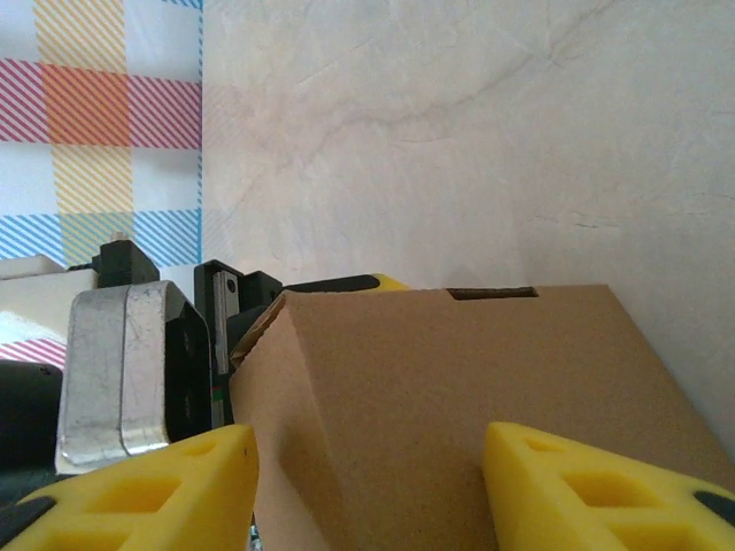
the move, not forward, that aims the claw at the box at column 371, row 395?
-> Right by 0.000 m, up by 0.008 m
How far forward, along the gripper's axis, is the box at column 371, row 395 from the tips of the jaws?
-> 0.006 m
